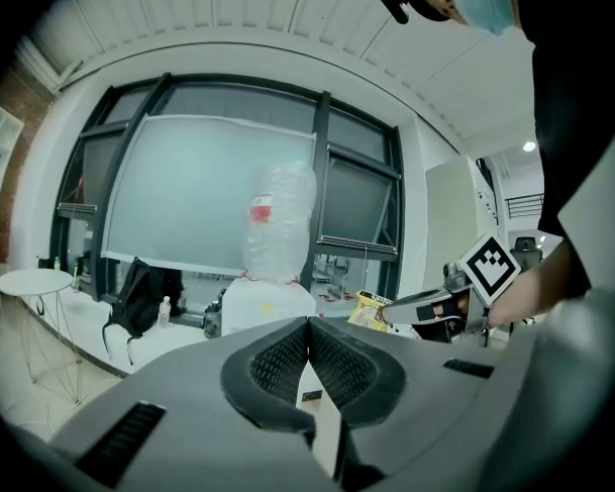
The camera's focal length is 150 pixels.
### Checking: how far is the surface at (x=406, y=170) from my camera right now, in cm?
It's about 141.0 centimetres away.

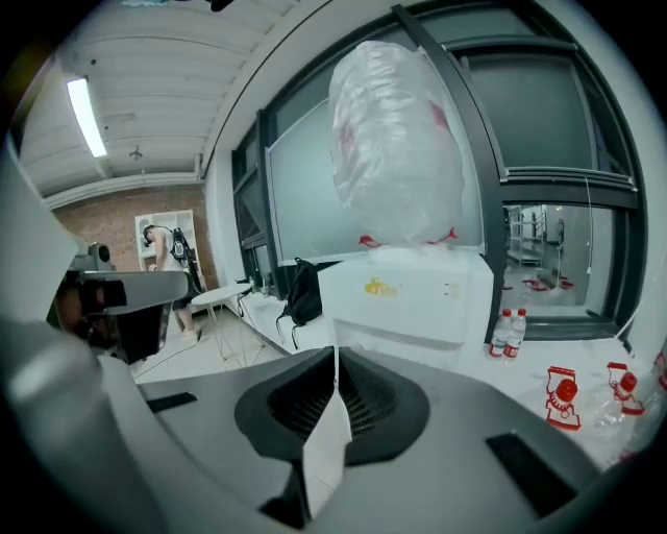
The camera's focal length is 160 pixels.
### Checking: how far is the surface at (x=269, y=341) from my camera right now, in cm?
It's about 148.2 centimetres away.

